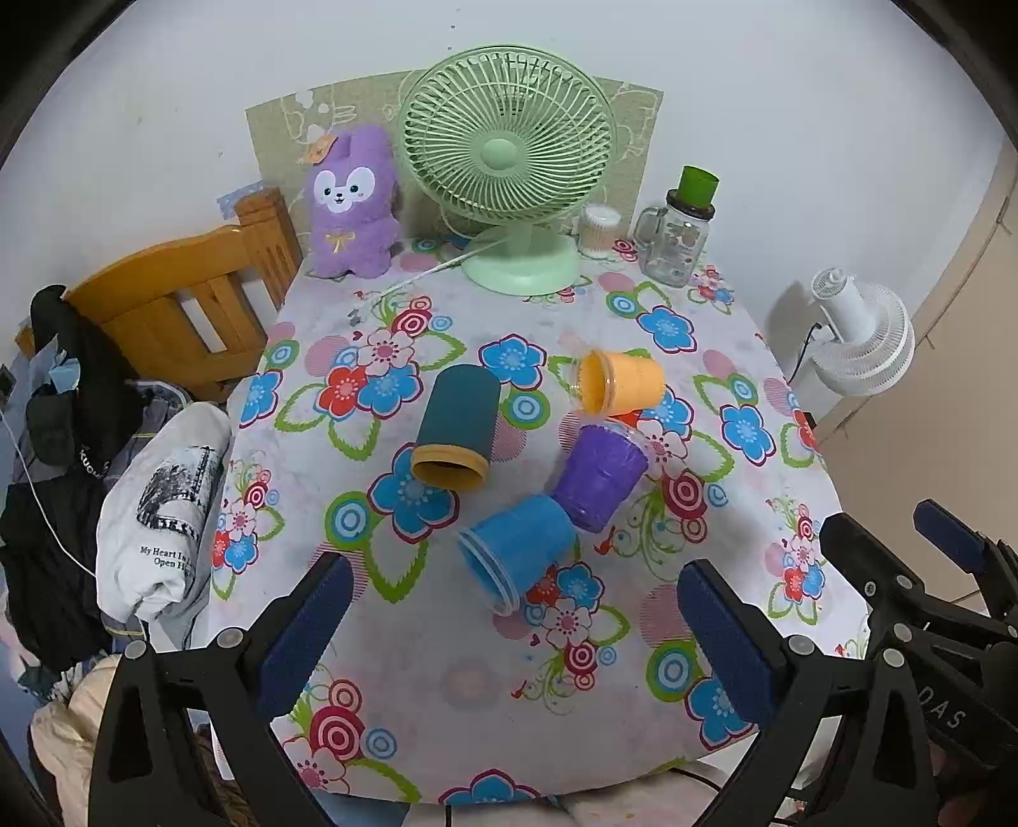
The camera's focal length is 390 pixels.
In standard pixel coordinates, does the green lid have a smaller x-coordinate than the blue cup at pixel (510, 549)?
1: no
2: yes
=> 1
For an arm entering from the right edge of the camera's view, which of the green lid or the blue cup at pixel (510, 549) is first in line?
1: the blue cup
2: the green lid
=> 2
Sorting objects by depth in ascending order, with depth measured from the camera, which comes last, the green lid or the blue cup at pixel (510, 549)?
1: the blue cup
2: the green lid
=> 2
